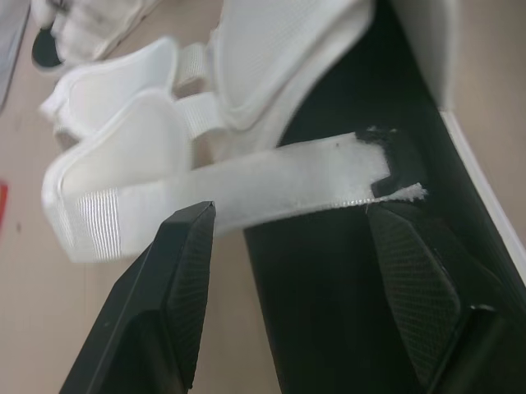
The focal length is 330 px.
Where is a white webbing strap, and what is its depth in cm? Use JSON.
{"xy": [302, 178], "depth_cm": 10.3}
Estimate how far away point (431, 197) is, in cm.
9.6
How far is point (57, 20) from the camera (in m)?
0.287
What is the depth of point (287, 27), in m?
0.097
